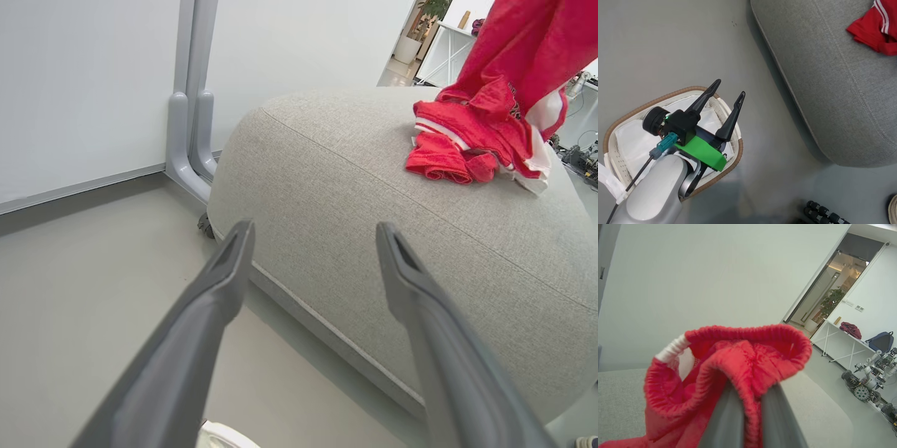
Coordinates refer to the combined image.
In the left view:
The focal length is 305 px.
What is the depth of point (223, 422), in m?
0.392
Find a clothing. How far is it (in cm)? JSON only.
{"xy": [467, 143], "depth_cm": 35.5}
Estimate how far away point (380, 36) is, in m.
1.131
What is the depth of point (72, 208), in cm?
57.6
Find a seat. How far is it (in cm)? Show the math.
Location: (374, 204)
Endpoints: (265, 103), (597, 378)
Apparent span = sqrt((597 - 265)^2 + (378 - 103)^2) = 431 px
Physical span: about 50.8 cm
Depth = focal length * physical span / apparent span = 305 * 50.8 / 431 = 35.9 cm
